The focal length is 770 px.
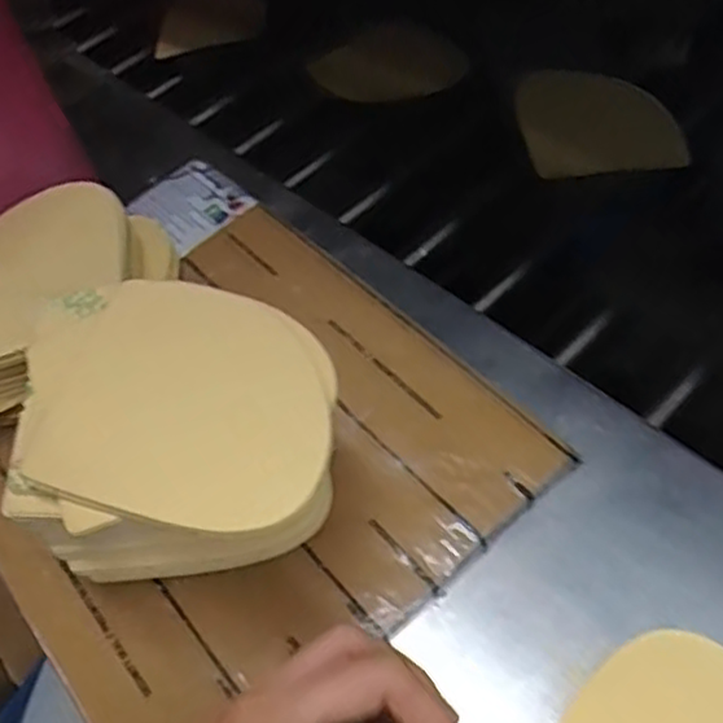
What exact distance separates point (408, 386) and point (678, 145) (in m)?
0.25

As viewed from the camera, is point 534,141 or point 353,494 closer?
point 353,494

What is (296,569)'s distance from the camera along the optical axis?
348mm

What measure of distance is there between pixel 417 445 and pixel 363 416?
0.107 ft

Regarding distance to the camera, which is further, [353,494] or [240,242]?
[240,242]

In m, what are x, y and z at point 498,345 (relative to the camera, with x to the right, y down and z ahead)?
(0.074, -0.009, 0.416)

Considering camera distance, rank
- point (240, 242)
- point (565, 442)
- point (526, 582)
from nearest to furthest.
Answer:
point (526, 582)
point (565, 442)
point (240, 242)

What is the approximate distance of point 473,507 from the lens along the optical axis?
1.171 feet

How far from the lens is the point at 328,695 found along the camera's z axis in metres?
0.25

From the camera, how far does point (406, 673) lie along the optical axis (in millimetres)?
264

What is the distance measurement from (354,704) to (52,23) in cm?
67.8

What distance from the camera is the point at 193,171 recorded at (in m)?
0.52

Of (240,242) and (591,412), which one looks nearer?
(591,412)

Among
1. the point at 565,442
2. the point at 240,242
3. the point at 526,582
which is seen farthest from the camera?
the point at 240,242

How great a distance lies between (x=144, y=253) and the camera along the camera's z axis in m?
0.45

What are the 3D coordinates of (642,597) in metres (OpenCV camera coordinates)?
(0.121, 0.102, 0.331)

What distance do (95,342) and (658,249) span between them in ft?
1.14

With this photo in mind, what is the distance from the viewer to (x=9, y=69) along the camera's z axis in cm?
43.3

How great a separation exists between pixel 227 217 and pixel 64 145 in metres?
0.12

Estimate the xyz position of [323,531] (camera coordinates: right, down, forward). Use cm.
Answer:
(-1.8, 7.9, 35.5)

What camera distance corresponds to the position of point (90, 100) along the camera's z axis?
595 mm

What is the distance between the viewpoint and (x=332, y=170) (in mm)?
597
